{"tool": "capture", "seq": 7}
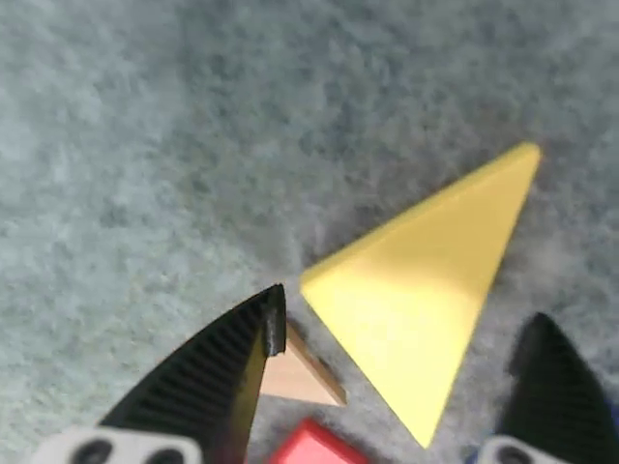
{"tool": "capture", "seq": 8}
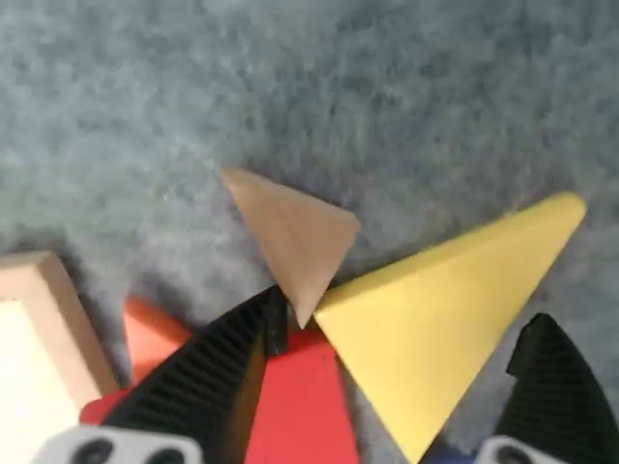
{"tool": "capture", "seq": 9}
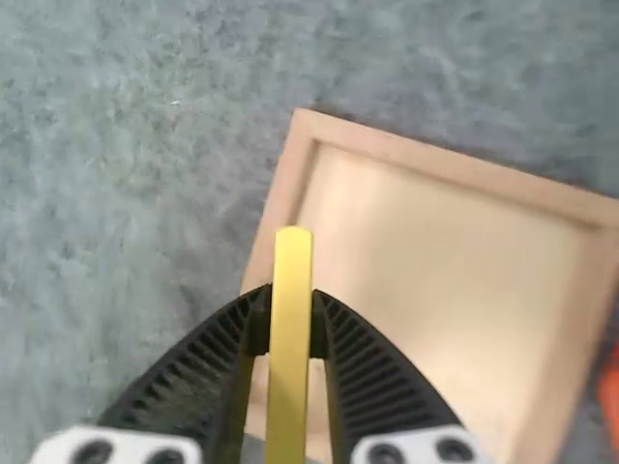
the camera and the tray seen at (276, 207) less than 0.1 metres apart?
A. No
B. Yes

A

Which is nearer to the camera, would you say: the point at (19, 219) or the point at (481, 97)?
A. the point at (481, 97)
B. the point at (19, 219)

A

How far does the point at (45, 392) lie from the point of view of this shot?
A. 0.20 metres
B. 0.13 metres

A

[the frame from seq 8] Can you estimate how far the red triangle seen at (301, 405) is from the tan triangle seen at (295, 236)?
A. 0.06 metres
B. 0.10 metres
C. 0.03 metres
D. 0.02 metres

A

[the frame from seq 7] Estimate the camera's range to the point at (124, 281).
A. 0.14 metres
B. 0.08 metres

A

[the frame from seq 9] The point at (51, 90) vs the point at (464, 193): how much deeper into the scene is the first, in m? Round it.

0.03 metres

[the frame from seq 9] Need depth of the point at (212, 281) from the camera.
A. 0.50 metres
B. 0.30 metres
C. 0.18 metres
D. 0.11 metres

C

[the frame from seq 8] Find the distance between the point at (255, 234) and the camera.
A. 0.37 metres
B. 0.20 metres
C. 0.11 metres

C

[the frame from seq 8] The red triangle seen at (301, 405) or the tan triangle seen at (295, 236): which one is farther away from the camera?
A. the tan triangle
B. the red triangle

B

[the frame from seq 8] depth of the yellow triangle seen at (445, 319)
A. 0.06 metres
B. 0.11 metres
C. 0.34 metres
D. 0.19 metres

B

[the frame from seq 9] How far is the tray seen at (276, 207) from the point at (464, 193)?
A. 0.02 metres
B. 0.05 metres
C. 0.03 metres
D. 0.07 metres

D

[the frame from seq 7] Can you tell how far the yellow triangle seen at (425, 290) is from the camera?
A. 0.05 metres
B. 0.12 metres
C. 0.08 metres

B

